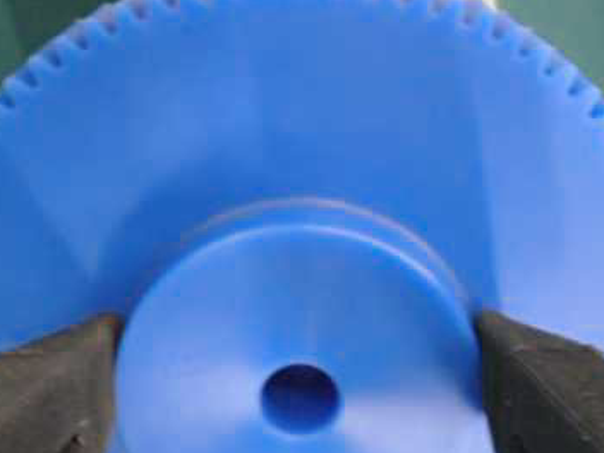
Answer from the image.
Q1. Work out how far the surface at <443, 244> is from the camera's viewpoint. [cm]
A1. 16.5 centimetres.

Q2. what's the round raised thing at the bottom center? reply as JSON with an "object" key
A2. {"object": "blue gear hub with a hole in it"}

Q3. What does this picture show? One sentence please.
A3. A close-up of a blue toothed gear with its raised hub between two dark gripper fingers.

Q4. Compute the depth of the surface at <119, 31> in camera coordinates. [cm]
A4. 15.6 centimetres.

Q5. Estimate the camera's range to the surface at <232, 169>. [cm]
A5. 16.2 centimetres.

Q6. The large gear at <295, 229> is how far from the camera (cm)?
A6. 15.1 centimetres.

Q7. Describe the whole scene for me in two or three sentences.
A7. A blue plastic gear fills most of the view, with small teeth along its curved rim and a raised round hub with a dark hole in it. Dark grey gripper fingers are on either side of the hub. A bit of green background shows in the top corners.

